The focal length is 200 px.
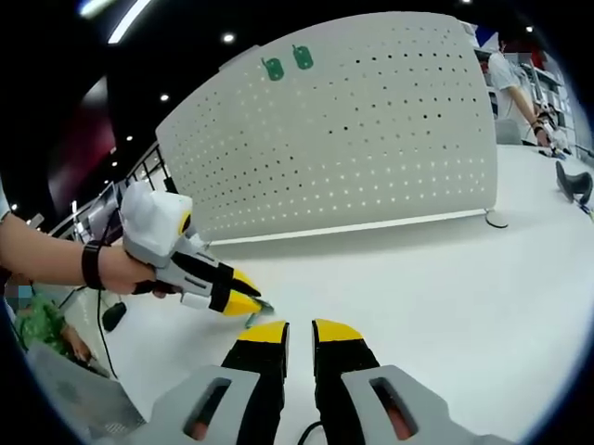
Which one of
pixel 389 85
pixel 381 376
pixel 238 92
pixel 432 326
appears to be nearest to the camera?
pixel 381 376

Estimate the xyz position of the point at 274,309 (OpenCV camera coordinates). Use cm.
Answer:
(-3.3, 10.3, 23.8)

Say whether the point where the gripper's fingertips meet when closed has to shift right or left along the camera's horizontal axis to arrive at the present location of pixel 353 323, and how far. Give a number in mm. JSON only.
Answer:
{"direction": "right", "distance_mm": 45}

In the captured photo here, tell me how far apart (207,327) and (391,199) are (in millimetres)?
349

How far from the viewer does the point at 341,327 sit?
9.0 cm

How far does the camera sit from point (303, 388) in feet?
0.43

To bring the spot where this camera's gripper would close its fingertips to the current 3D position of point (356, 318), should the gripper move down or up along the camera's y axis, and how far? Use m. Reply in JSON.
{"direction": "down", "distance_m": 0.040}

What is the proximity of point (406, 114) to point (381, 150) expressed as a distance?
0.07m

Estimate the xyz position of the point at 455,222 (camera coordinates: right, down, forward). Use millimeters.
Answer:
(267, -12, 261)

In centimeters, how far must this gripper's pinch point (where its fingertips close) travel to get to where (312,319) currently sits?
9.2

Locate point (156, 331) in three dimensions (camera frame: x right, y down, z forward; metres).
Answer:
(-0.253, 0.180, 0.241)

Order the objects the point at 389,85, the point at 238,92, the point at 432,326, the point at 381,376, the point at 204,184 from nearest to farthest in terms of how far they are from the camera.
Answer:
the point at 381,376 < the point at 432,326 < the point at 389,85 < the point at 238,92 < the point at 204,184

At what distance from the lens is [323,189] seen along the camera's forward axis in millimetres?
331

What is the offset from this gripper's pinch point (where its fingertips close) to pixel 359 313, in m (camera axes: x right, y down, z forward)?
(0.053, 0.036, 0.064)

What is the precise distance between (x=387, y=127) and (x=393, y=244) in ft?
0.59

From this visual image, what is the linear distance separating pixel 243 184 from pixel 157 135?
0.31 m

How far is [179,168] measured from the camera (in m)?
0.41

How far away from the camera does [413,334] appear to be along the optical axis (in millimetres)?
144

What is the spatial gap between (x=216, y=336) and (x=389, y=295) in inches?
8.78

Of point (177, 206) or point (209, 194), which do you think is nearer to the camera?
point (177, 206)

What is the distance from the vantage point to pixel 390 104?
223 millimetres

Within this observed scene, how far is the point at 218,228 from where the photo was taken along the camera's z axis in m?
0.47

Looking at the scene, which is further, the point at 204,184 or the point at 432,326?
the point at 204,184

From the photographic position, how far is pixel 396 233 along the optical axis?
297 mm

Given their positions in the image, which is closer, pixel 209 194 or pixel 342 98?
pixel 342 98

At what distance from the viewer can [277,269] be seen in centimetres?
31.9

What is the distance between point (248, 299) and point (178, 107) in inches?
17.09
